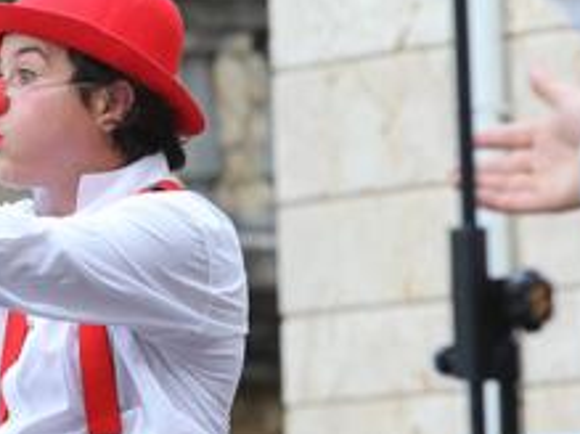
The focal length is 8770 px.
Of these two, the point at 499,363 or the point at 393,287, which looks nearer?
the point at 499,363

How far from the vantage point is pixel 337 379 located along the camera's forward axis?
18888 millimetres

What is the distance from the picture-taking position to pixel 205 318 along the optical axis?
1082 cm

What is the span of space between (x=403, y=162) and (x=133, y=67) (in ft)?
24.3

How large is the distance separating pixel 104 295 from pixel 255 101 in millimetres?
18049

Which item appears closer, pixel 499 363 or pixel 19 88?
pixel 499 363

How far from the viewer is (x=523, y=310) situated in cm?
843

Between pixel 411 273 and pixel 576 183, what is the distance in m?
10.6

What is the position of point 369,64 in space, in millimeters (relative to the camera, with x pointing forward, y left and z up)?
(18663, -169, 324)

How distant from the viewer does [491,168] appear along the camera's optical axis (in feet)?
26.6

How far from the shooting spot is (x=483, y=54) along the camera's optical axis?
702 inches

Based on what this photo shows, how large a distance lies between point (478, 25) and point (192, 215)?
706 centimetres

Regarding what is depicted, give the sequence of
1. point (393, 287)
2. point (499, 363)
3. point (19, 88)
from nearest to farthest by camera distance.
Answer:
point (499, 363) < point (19, 88) < point (393, 287)

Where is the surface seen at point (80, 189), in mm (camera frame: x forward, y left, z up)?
(11177, 267, 35)

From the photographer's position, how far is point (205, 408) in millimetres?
11051

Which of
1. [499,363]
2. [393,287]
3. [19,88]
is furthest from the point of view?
[393,287]

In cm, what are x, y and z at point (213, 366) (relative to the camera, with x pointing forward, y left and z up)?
(1105, 10, -19)

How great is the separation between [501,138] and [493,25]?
9778 millimetres

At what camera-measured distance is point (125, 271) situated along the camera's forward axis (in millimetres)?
10515

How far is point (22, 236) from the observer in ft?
33.2

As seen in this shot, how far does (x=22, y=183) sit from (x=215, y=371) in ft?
1.18

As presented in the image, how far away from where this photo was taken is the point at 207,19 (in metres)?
28.3
